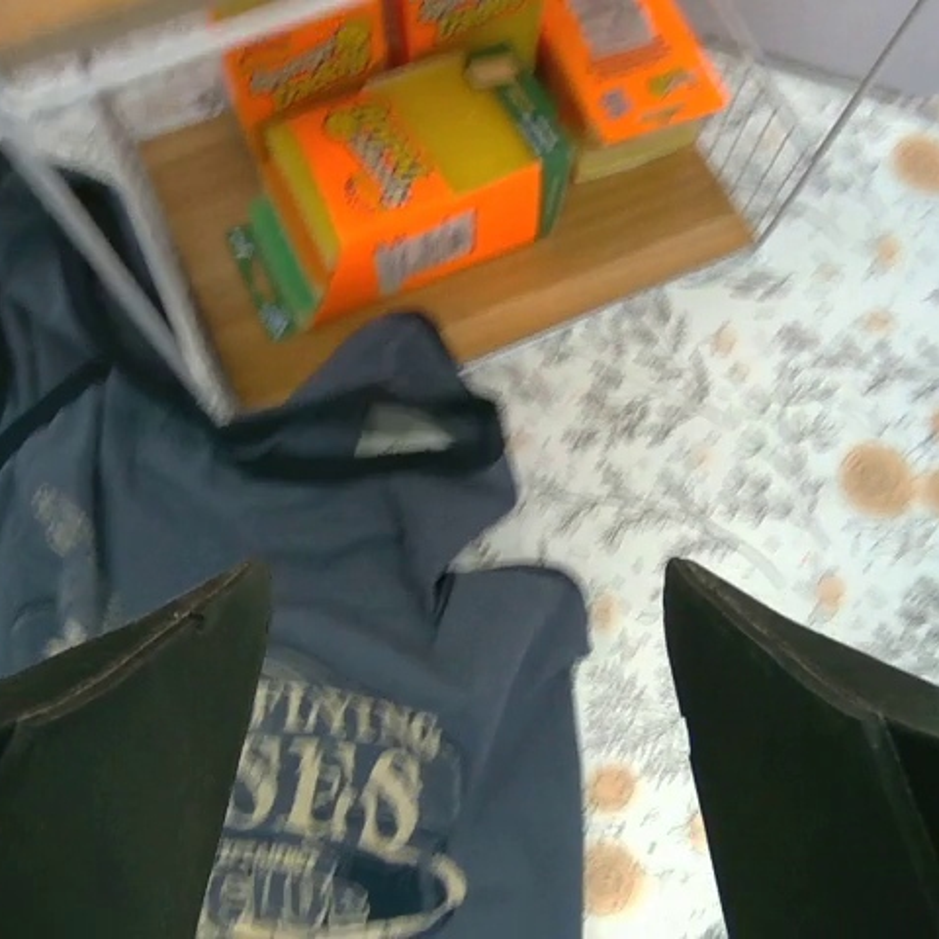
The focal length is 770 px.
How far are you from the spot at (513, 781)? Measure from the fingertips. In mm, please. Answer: about 223 mm
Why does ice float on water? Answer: Ice is less dense than liquid water.
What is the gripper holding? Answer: Nothing, its jaws are open
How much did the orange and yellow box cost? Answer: Can't tell from the photo
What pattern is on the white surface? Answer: Grey leafy sprigs and orange-tan dots
